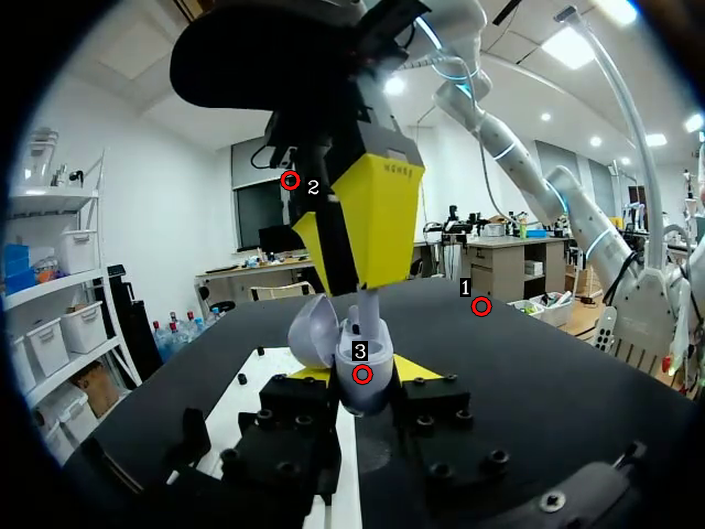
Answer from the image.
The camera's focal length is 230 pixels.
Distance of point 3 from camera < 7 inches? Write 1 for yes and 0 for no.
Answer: 1
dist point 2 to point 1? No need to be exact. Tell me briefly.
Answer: I get 119 inches.
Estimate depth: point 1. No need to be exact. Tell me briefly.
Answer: Roughly 17 inches.
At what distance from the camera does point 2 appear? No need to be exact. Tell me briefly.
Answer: The camera is 113 inches from point 2.
